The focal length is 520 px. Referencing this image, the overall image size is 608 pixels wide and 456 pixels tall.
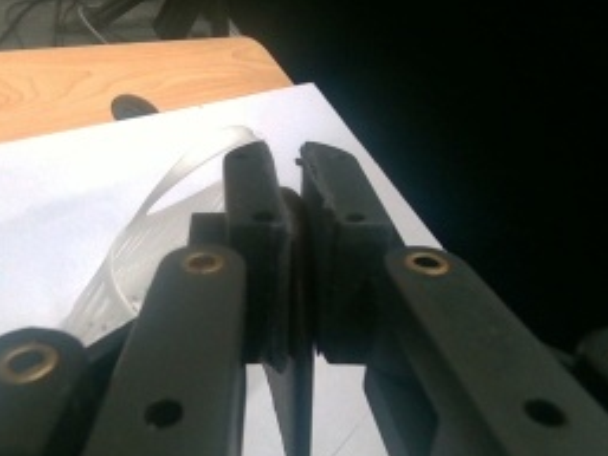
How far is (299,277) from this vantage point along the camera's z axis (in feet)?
0.318

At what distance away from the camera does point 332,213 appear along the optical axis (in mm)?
89

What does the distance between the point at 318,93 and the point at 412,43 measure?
24.45 inches

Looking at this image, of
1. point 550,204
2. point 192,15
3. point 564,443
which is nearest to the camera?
point 564,443

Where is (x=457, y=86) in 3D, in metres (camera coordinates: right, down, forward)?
(0.313, -0.292, 1.096)

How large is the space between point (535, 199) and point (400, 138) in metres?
0.308

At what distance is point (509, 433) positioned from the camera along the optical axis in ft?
0.171

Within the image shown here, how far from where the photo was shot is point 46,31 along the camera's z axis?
1294 millimetres

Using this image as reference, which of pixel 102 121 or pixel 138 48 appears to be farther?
pixel 138 48

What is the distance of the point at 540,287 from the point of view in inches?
43.28

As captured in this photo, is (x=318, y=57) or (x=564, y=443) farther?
(x=318, y=57)

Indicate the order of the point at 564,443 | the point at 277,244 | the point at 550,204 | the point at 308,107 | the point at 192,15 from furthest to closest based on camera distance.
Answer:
the point at 192,15
the point at 550,204
the point at 308,107
the point at 277,244
the point at 564,443

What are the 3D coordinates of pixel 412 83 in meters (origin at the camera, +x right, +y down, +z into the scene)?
(0.236, -0.318, 1.166)

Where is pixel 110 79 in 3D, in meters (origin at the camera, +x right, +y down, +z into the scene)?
(-0.175, -0.134, 0.448)

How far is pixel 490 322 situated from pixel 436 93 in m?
1.134

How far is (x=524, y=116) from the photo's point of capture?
41.47 inches

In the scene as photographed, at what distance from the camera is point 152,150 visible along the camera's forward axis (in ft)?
1.333

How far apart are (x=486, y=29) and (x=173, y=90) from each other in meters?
0.783

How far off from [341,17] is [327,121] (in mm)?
796

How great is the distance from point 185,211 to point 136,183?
0.388ft

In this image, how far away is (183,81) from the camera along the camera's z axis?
0.513 m

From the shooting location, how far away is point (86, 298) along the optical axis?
9.83 inches

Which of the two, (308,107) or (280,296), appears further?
(308,107)
